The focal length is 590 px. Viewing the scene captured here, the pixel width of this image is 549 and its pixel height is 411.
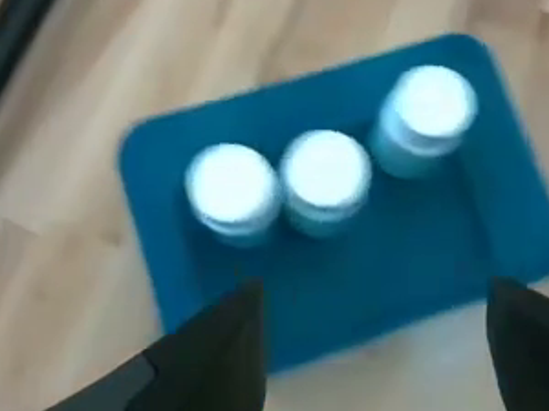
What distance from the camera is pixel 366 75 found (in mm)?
290

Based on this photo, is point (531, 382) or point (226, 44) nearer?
point (531, 382)

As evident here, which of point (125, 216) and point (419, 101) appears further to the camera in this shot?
point (125, 216)

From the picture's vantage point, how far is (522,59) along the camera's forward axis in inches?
13.78

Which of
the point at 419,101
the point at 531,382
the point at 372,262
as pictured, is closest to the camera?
the point at 531,382

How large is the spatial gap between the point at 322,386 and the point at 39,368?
149mm

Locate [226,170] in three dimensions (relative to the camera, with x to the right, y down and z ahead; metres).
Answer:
(-0.021, -0.015, 0.265)

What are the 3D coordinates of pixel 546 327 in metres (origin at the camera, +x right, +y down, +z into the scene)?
(0.038, 0.017, 0.080)

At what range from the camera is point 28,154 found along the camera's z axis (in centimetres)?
34.5

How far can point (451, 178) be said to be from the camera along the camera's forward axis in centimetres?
33.7

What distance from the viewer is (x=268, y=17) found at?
14.12 inches

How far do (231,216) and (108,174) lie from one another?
0.112 metres

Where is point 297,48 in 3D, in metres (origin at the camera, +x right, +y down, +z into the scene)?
(0.014, -0.094, 0.354)

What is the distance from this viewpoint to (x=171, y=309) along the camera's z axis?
26.5 centimetres

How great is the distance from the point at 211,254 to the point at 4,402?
0.425 ft

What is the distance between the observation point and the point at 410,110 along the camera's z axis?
0.879 ft

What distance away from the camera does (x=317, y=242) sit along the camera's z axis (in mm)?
331

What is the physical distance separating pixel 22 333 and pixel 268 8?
230 mm

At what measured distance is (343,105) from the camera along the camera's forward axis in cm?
31.0

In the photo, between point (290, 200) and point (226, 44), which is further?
point (226, 44)

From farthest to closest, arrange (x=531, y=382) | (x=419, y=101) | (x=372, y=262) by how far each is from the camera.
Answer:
(x=372, y=262), (x=419, y=101), (x=531, y=382)

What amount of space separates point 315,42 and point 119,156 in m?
0.145

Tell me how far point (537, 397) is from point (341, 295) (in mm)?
244
